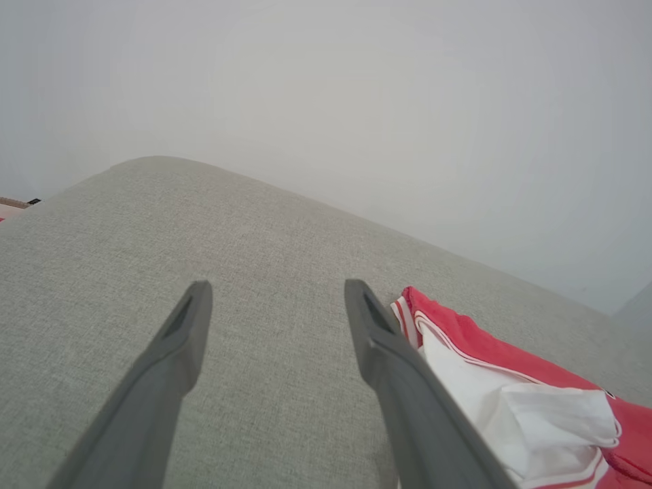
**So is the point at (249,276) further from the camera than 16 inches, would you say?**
no

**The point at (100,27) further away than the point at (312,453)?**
yes

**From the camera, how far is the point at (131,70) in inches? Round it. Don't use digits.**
twenty-three inches

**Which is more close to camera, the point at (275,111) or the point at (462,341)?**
the point at (462,341)

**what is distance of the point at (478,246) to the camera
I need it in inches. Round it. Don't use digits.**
twenty-eight inches

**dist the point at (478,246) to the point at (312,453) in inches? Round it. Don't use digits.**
twenty-four inches

